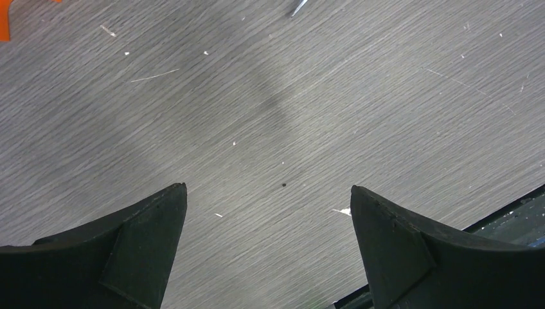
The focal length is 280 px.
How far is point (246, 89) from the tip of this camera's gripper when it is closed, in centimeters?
10.0

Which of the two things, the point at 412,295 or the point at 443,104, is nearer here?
the point at 412,295

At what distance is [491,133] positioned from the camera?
26.0cm

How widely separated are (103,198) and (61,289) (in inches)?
7.82

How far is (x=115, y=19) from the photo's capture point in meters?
0.190

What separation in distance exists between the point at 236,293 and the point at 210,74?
22.0 centimetres

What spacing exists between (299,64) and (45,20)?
177mm

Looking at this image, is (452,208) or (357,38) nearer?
(357,38)

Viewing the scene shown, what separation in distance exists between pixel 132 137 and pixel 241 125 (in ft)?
0.286

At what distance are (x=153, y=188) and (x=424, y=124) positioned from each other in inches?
9.65

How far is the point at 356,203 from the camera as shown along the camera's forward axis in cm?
13.8

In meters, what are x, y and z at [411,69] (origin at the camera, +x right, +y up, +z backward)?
(0.116, 0.072, -0.229)

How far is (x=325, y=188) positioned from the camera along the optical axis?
0.259 metres

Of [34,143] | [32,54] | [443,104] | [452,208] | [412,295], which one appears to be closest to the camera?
[412,295]

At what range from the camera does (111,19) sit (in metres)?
0.190

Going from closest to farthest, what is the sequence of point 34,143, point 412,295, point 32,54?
1. point 412,295
2. point 32,54
3. point 34,143

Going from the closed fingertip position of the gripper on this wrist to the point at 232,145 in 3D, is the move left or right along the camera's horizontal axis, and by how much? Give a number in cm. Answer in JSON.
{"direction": "left", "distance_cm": 3.0}

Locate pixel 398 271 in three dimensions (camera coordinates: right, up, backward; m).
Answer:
(0.042, -0.038, -0.092)

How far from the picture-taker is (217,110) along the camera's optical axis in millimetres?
221

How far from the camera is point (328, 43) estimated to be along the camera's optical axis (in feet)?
0.700

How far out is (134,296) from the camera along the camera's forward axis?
93 mm

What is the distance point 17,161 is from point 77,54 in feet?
0.329

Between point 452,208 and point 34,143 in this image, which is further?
point 452,208

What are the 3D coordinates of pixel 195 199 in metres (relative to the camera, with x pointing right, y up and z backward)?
(-0.068, -0.039, -0.246)

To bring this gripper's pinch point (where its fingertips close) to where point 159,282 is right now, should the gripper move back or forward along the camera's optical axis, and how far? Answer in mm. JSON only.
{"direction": "back", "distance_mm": 36}

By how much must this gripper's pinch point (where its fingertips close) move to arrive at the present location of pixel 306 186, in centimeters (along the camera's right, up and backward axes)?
(3.4, -1.0, -10.6)

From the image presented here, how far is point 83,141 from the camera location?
217mm
